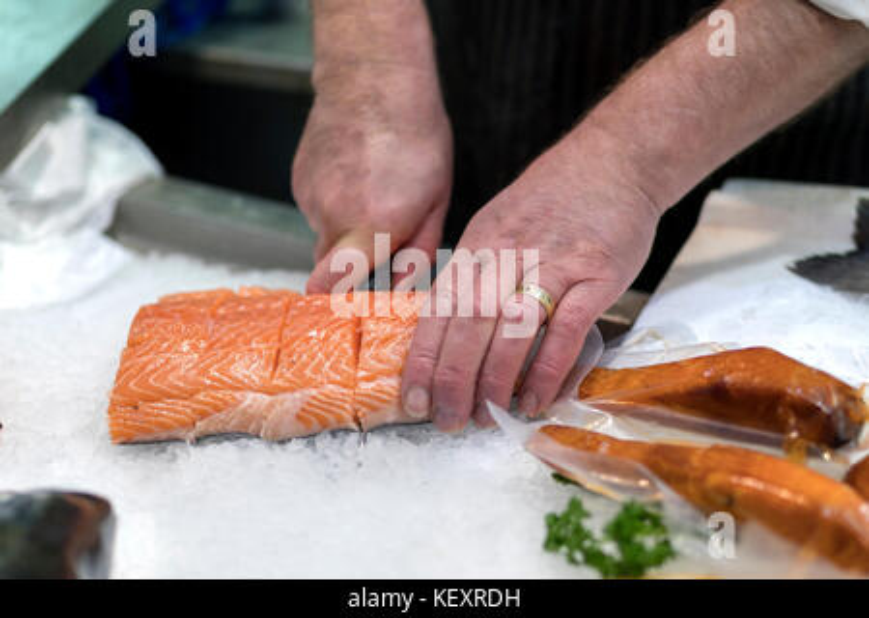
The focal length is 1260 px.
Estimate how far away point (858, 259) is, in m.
0.979
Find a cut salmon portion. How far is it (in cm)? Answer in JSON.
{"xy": [263, 365], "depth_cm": 87.9}
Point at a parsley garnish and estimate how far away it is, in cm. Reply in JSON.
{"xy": [616, 533], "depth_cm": 76.6}
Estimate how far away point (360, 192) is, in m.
1.011
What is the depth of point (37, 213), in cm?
110.6
